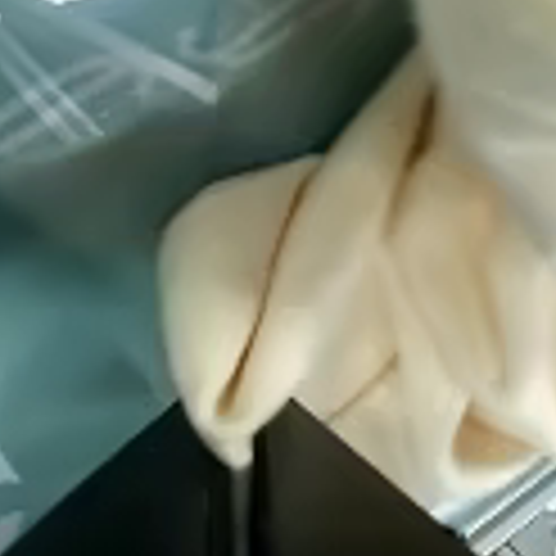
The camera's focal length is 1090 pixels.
<question>Is pixel x=318, y=97 more in the foreground than pixel x=214, y=15? (Y/N)</question>
<answer>N</answer>
<question>What's the distance between pixel x=278, y=146 and pixel x=241, y=47? I need it in metres.</question>
<answer>Measured in 3D, the distance from pixel x=278, y=146 to pixel x=241, y=47 is 0.025 m.</answer>
<question>Not the pixel distance, the real one: how far is pixel x=300, y=29 from pixel x=214, y=15? I need it in metres.</question>
<answer>A string stretched from pixel x=300, y=29 to pixel x=214, y=15 would measure 0.017 m.</answer>
